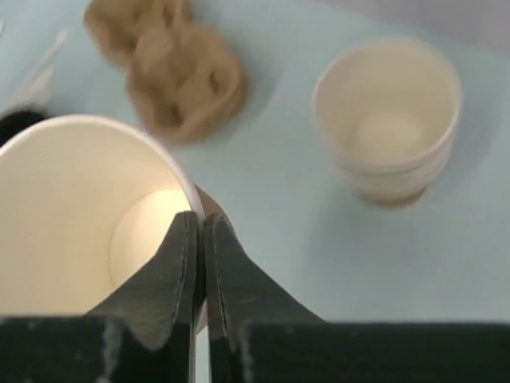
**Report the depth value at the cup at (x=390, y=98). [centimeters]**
33.0 cm

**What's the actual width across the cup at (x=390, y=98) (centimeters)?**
8.5 cm

